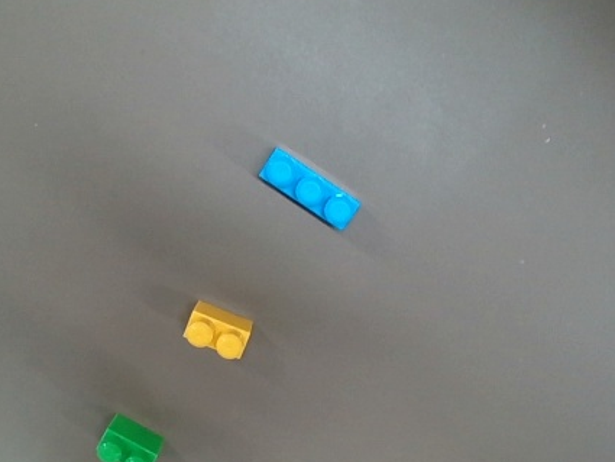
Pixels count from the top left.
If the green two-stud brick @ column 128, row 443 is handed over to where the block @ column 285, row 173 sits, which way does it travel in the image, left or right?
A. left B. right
B
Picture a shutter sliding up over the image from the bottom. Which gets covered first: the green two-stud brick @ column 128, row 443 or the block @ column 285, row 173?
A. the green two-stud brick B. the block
A
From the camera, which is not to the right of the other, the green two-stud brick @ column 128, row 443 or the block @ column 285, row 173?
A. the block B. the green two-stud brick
B
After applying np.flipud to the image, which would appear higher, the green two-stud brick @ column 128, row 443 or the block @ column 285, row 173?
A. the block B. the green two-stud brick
B
